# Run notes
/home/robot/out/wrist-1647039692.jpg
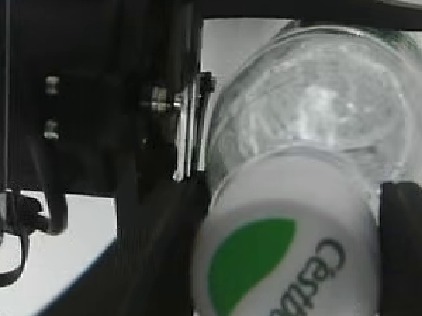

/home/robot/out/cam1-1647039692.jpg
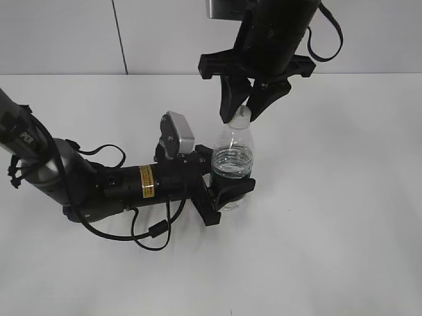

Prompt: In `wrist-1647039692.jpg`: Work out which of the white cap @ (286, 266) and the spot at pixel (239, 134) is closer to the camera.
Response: white cap @ (286, 266)

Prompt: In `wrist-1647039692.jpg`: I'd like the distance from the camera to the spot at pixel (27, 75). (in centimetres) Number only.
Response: 18.5

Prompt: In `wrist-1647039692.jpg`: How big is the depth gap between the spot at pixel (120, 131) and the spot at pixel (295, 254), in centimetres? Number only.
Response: 8.3

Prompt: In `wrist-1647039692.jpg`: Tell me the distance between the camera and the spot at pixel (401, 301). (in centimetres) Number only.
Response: 10.1

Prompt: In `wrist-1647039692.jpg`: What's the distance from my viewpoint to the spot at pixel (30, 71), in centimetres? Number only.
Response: 18.5

